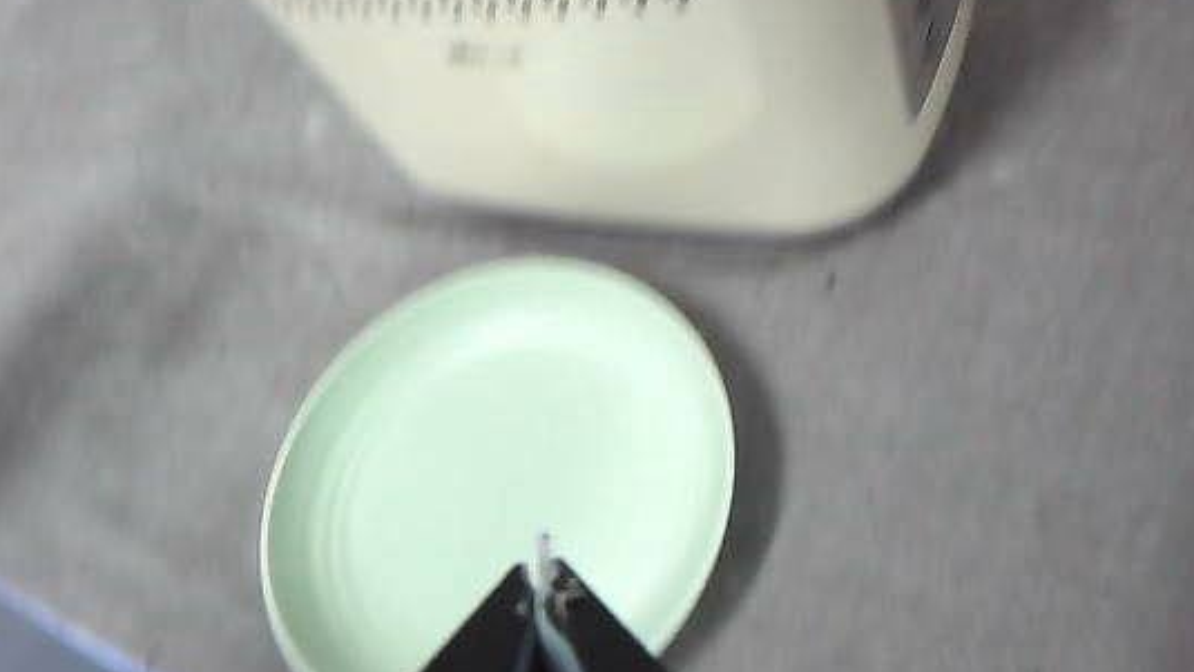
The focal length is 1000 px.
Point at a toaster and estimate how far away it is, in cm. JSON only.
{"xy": [695, 45], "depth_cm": 30.6}
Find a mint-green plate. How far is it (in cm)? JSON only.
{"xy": [532, 396], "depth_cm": 41.5}
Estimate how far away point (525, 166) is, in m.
0.41
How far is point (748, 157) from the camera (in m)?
0.35
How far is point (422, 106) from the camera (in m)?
0.40
